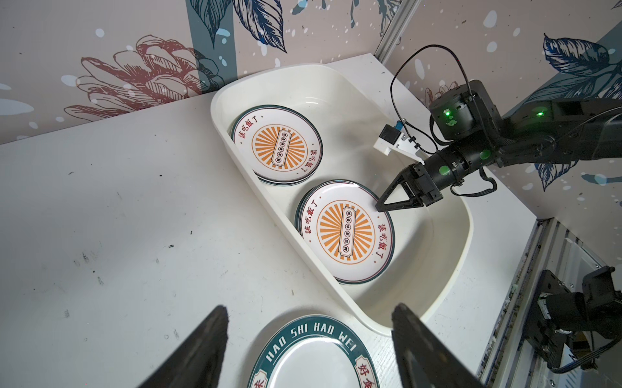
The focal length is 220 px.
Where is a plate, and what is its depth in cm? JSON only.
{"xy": [316, 353], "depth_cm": 31.2}
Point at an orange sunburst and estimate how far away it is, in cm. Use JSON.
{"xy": [264, 139], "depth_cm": 43.8}
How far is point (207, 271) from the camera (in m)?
0.32
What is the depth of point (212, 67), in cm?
46.0
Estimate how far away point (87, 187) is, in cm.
32.6
